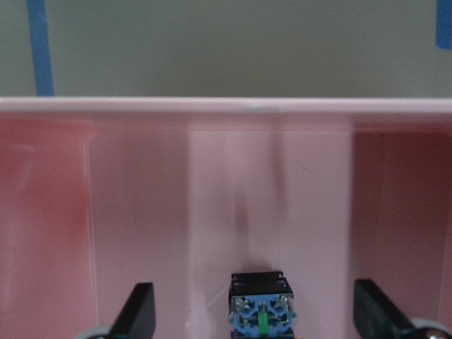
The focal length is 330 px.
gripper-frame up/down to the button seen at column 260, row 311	0.7 inches down
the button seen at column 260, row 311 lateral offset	0.2 inches to the right
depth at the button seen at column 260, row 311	6.8 inches
